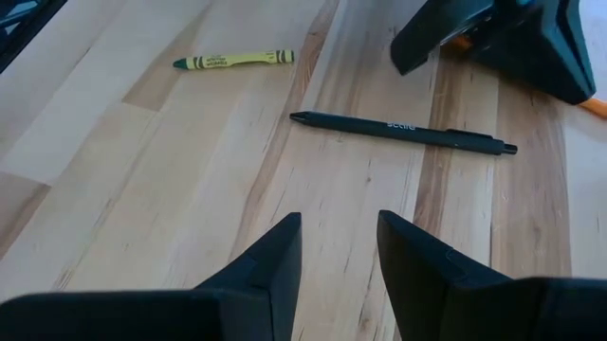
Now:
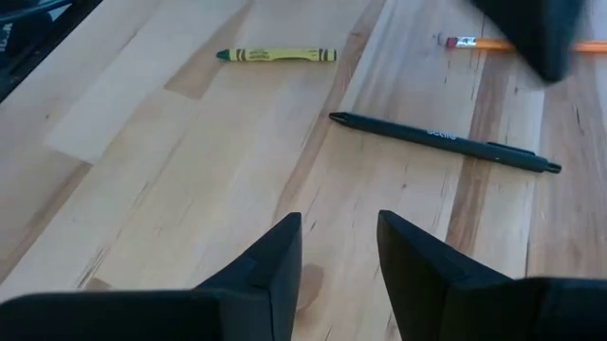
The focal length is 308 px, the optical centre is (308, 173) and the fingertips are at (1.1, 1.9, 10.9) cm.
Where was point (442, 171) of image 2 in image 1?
[405, 162]
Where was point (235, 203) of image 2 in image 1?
[203, 209]
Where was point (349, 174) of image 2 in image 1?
[314, 173]
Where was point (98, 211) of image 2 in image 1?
[60, 232]
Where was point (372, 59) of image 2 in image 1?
[330, 57]
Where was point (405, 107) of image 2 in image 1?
[366, 102]
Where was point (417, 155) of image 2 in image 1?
[380, 148]
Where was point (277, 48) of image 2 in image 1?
[234, 54]
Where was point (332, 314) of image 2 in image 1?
[304, 311]
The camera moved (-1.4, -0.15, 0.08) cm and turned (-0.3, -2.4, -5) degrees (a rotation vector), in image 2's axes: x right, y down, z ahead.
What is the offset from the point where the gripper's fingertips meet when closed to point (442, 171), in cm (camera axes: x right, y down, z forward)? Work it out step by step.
Match in image 1: (405, 162)
Lens distortion: small
With the camera's turn undone = (405, 162) rotated by (0.3, 2.4, 5) degrees = (420, 169)
Parallax in x = 420 - 442 = -22 px
Pixels from centre = 420 - 308 = 112 px
Depth = (focal length * move right - pixels from centre * move ahead) / parallax = (308 * (-1.4) - 112 * 0.08) / (-22) = (-431.2 - 8.96) / (-22) = -440.16 / (-22) = 20.0 cm
Right of the camera = (x - centre x) * depth / focal length = (442 - 308) * 20.0 / 308 = 8.7 cm
Down from the camera = (y - centre y) * depth / focal length = (171 - 173) * 20.0 / 308 = -0.1 cm
From the fingertips = (right, down, depth) - fingertips = (8.7, -0.1, 20.0) - (1.1, 1.9, 10.9) = (7.6, -2.0, 9.1) cm
Is that point where the fingertips would close? no
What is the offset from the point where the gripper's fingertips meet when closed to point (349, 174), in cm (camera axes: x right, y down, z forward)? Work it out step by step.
Match in image 1: (314, 173)
Lens distortion: small
With the camera's turn undone = (314, 173) rotated by (0.3, 2.4, 5) degrees = (327, 172)
Parallax in x = 327 - 349 = -22 px
Pixels from centre = 327 - 308 = 19 px
Depth = (focal length * move right - pixels from centre * move ahead) / parallax = (308 * (-1.4) - 19 * 0.08) / (-22) = (-431.2 - 1.52) / (-22) = -432.72 / (-22) = 19.7 cm
Right of the camera = (x - centre x) * depth / focal length = (349 - 308) * 19.7 / 308 = 2.6 cm
Down from the camera = (y - centre y) * depth / focal length = (174 - 173) * 19.7 / 308 = 0.1 cm
From the fingertips = (right, down, depth) - fingertips = (2.6, 0.1, 19.7) - (1.1, 1.9, 10.9) = (1.5, -1.8, 8.8) cm
Is that point where the fingertips would close? no
